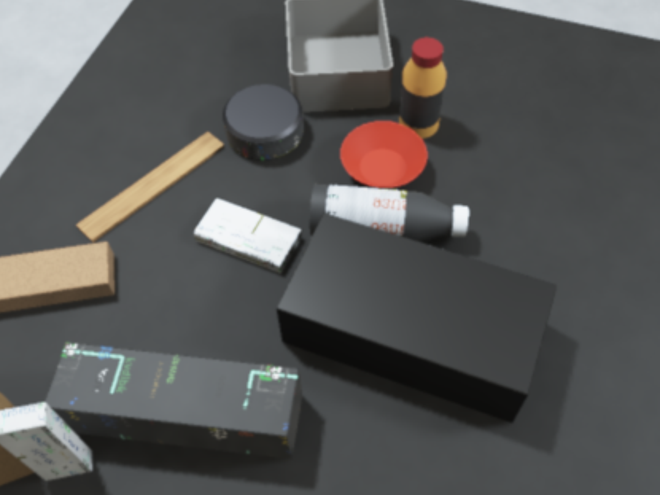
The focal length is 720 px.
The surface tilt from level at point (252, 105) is 0 deg.
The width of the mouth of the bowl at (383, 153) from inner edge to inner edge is 0.09 m.
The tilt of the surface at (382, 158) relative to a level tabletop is 1 deg.
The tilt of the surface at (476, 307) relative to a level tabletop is 0 deg.
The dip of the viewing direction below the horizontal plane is 56 deg.
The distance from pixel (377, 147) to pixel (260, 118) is 0.13 m.
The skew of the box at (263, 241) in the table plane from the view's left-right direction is 25 deg.
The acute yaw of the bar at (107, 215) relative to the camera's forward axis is 46 deg.
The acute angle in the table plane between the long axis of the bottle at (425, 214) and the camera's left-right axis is 6 deg.
